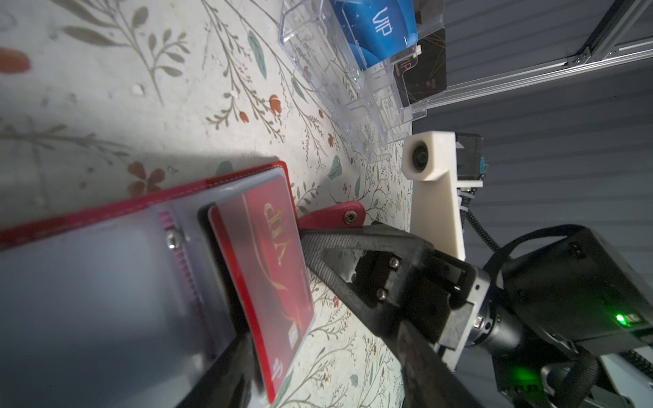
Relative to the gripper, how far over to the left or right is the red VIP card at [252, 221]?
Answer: Left 1.3 inches
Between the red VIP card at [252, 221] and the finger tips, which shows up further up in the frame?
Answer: The red VIP card at [252, 221]
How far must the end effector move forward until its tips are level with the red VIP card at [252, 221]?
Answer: Approx. 0.9 inches
